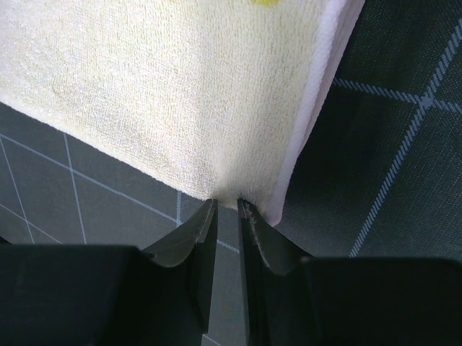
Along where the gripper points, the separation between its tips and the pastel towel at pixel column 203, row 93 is 3.1cm.
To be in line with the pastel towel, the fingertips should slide 1.1cm left.
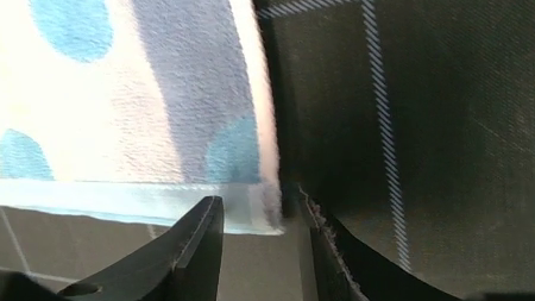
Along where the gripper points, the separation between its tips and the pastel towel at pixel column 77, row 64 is 4.9cm.
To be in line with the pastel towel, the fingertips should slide 6.5cm left.
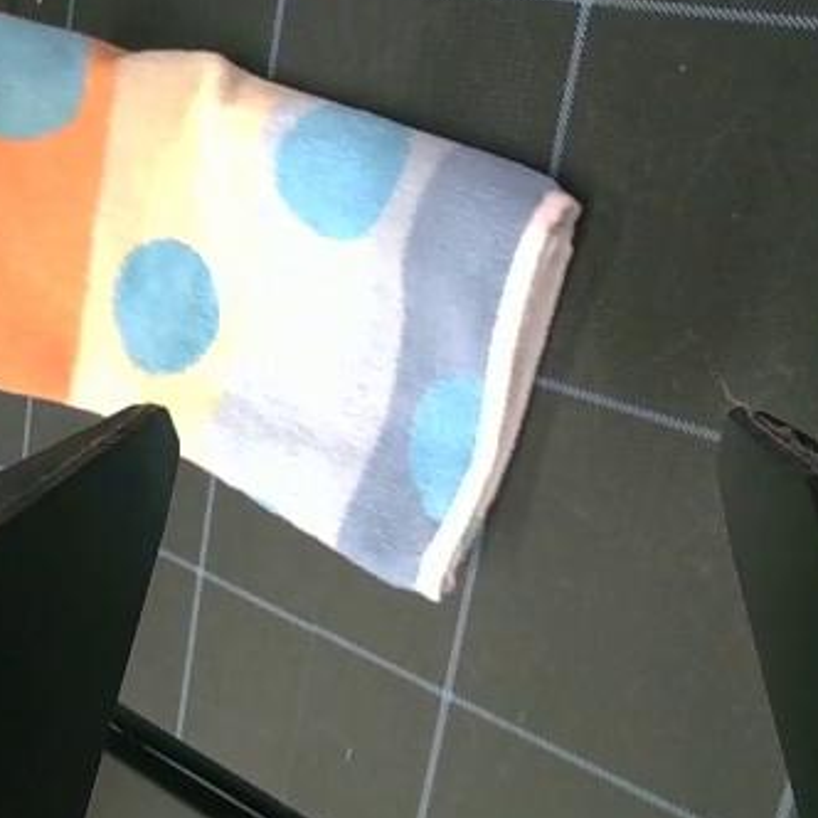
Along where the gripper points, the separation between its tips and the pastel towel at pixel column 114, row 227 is 15.3cm.
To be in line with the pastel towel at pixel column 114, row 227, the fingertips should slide 11.7cm left.
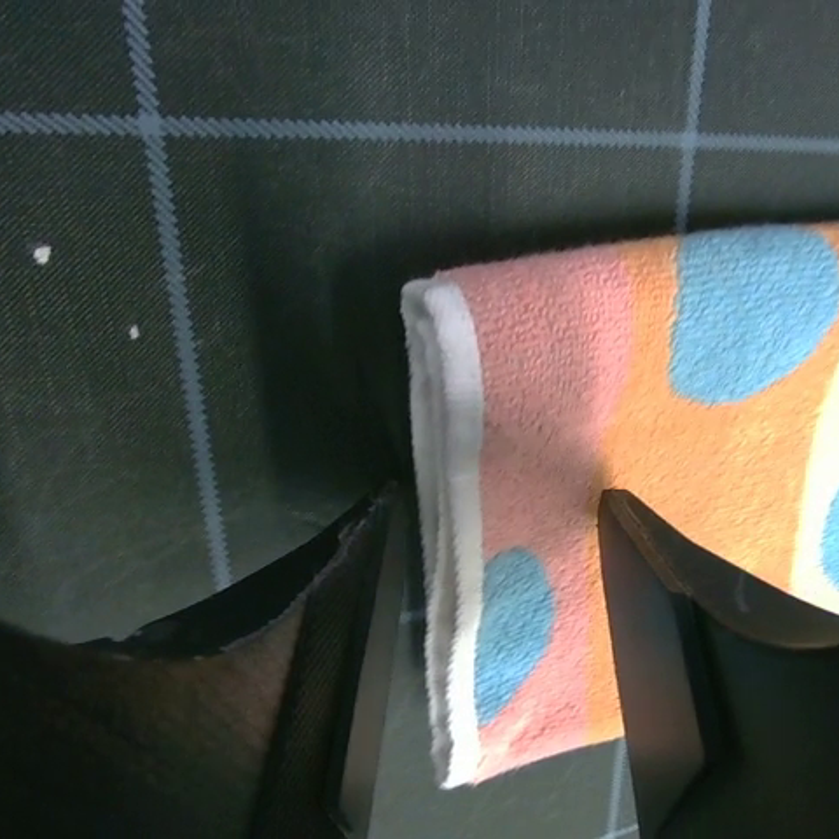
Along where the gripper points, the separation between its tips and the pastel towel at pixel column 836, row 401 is 2.6cm.
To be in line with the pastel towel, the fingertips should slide 8.0cm right.
